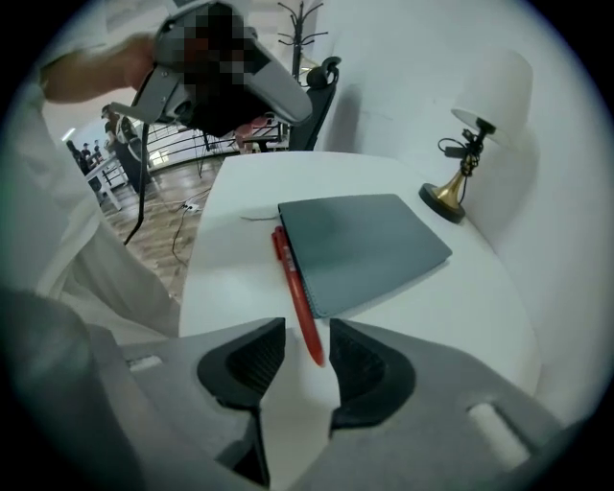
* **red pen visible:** True
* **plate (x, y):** Not in frame
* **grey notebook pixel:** [370, 245]
